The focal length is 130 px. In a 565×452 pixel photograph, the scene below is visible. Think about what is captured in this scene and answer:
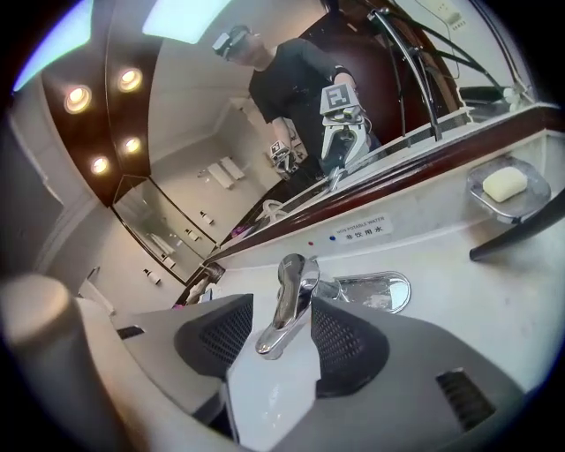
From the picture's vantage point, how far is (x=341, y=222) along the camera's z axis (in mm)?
209

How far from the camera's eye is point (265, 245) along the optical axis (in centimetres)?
36.4

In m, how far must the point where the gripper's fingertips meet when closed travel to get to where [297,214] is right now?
0.159

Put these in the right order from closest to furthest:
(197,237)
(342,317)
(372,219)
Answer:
(342,317), (372,219), (197,237)

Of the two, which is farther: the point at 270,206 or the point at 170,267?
the point at 270,206

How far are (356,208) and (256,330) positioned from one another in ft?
1.104

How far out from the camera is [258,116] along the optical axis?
138.9 cm

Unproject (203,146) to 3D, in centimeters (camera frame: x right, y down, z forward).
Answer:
(-106.4, -109.7, 137.3)

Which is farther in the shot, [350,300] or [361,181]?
[350,300]

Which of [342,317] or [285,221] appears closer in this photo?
[342,317]

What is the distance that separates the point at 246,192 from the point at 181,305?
144.6cm

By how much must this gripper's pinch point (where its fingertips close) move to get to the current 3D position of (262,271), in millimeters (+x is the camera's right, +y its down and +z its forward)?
(-76, 94, 352)

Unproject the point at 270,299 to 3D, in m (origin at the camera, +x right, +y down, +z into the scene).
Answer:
(-0.040, 0.180, 0.320)

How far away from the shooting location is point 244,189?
1.635m

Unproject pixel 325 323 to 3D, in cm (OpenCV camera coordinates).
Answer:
(2.8, 6.5, 7.9)

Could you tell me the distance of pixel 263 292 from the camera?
36.5 centimetres

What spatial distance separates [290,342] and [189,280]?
1.166m

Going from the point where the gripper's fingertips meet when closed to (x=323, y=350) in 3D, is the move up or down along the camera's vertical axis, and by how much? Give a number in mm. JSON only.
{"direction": "down", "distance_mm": 34}

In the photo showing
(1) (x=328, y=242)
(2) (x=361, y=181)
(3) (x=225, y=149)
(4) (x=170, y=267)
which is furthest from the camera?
(3) (x=225, y=149)

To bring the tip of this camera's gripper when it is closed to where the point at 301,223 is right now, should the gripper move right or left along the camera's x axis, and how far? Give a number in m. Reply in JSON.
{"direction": "right", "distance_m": 0.036}

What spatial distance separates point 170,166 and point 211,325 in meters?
1.767

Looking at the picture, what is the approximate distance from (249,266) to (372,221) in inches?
19.66

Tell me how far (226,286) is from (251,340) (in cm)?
40.3

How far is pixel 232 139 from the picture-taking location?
1.503 meters

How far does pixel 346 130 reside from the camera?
242 mm

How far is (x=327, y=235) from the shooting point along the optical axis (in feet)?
0.793

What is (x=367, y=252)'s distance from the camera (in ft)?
0.726
